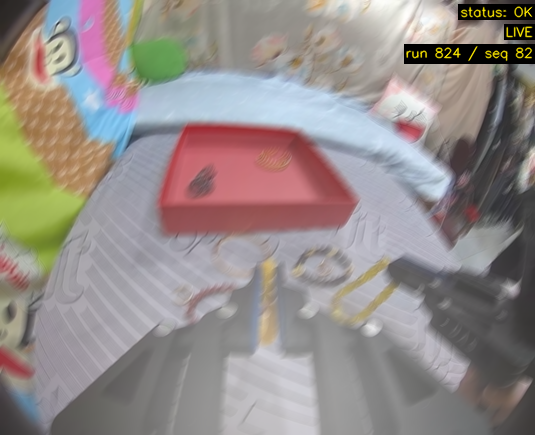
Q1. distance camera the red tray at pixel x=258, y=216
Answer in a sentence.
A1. Looking through the camera, the red tray at pixel x=258, y=216 is about 22.7 cm away.

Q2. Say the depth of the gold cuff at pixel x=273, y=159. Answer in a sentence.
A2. The gold cuff at pixel x=273, y=159 is at a depth of 38.7 cm.

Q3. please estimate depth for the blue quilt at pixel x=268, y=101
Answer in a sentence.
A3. The z-distance from the camera to the blue quilt at pixel x=268, y=101 is 62.2 cm.

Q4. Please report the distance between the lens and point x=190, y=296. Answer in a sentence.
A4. The distance from the camera to point x=190, y=296 is 17.8 cm.

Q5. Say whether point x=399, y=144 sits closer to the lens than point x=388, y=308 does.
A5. Nope.

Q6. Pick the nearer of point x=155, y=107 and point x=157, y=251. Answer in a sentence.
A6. Weighing point x=155, y=107 against point x=157, y=251 for camera distance, the nearer is point x=157, y=251.

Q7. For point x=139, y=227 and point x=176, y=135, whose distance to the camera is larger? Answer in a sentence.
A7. Of point x=139, y=227 and point x=176, y=135, the one farther from the camera is point x=176, y=135.

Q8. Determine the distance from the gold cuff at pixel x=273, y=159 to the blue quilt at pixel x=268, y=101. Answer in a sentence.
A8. The segment joining the gold cuff at pixel x=273, y=159 and the blue quilt at pixel x=268, y=101 has a length of 37.1 cm.

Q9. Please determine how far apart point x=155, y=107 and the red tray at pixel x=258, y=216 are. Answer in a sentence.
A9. The distance from point x=155, y=107 to the red tray at pixel x=258, y=216 is 45.1 cm.

